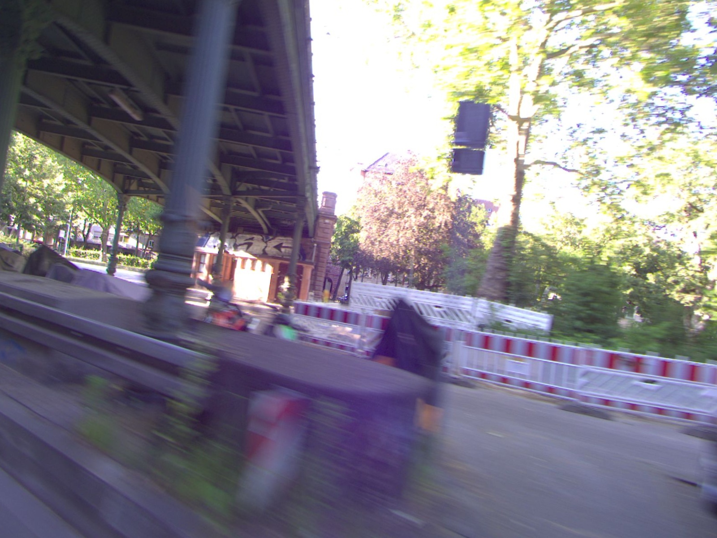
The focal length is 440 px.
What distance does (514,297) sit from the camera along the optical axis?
14.1 m

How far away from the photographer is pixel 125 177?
22657mm

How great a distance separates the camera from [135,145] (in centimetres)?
1693

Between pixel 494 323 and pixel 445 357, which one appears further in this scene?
pixel 494 323

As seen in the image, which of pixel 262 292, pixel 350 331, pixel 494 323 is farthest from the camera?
pixel 262 292

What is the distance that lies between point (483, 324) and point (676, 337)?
517cm

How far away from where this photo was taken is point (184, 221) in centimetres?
361

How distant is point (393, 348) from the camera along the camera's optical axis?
159 inches

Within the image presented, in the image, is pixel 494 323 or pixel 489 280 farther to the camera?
pixel 489 280

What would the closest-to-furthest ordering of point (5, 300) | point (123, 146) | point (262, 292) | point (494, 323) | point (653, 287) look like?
point (5, 300), point (494, 323), point (123, 146), point (262, 292), point (653, 287)

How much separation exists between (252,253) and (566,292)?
80.5ft

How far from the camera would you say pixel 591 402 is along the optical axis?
24.1 ft

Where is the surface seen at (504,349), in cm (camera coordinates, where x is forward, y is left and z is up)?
(824, -273, -145)

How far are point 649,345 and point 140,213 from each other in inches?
2352

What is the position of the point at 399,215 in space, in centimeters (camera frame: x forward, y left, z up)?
(3804, -356, 442)

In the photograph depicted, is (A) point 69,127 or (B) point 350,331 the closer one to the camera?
(B) point 350,331

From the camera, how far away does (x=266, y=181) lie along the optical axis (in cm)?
2025

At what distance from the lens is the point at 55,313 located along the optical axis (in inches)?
145

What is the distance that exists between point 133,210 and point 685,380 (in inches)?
2105

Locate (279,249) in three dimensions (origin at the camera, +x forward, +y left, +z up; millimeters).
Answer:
(31481, 5619, 1318)

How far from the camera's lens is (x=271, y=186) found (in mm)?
20273

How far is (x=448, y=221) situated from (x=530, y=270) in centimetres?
1967

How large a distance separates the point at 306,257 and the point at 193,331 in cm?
2588
